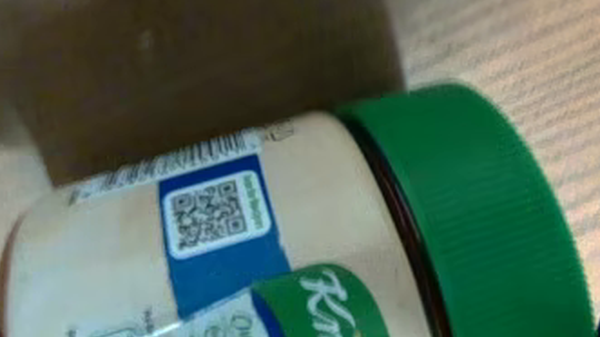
3D dist the surface at (376, 221) to the surface at (506, 154) ... 0.024 m
the surface at (189, 287) depth estimate ... 0.080 m
further back: the surface at (591, 232) or the surface at (376, 221) ... the surface at (591, 232)
the surface at (591, 232) / the surface at (312, 66) distance ... 0.102 m
depth reading for the surface at (312, 66) ... 0.128 m
lens-to-surface at (593, 332) distance ... 0.087 m
camera-to-surface at (506, 154) distance ... 0.091 m
the surface at (327, 35) distance from viewpoint ... 0.125 m
